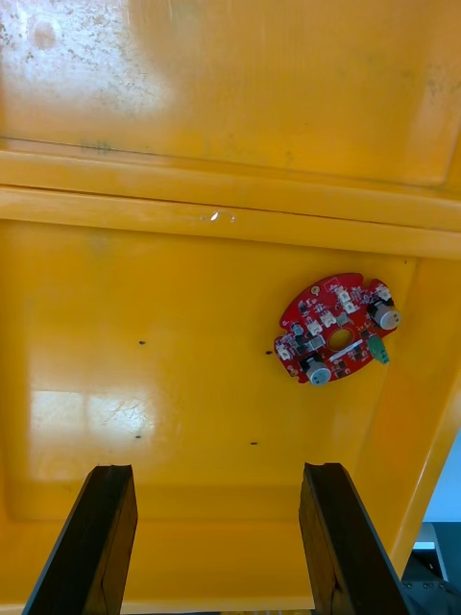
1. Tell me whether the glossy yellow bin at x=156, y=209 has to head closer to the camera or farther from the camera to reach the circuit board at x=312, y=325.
farther
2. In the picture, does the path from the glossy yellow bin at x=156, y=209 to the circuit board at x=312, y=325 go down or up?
down
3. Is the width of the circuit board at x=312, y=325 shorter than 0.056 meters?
no
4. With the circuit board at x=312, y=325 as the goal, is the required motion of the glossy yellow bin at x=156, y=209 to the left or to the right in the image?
right
